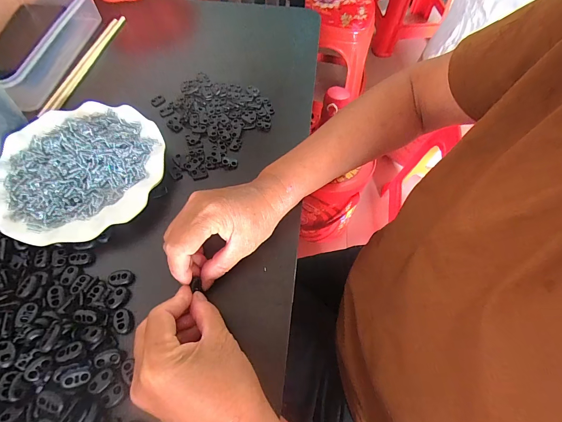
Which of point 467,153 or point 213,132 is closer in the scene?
point 467,153

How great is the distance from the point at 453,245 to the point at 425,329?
0.075 meters

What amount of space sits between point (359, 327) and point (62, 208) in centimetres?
34.1

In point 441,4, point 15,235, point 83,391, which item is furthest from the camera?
point 441,4

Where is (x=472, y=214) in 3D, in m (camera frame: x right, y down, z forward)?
(0.149, 0.002, 0.239)

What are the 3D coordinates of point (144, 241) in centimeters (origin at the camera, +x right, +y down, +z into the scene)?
(-15.9, 3.5, 35.6)

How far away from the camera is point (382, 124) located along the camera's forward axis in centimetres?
33.3

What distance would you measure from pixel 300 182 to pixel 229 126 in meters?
0.148

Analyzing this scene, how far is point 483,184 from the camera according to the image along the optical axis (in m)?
0.238

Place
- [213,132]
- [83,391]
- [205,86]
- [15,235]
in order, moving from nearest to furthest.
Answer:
[83,391] → [15,235] → [213,132] → [205,86]

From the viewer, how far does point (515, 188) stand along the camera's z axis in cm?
21.1

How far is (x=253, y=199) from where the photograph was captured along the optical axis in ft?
0.914

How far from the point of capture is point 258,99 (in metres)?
0.416

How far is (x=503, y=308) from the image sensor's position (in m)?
0.189

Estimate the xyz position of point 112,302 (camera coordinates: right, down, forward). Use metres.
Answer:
(-0.156, 0.085, 0.284)

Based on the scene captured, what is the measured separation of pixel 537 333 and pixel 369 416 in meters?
0.208

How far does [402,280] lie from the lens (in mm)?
301

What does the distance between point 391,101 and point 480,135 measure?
10.8cm

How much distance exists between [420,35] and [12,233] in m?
1.840

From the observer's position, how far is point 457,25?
0.737m

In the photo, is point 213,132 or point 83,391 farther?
point 213,132

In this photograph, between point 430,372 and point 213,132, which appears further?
point 213,132

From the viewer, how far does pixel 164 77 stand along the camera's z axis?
2.369 feet
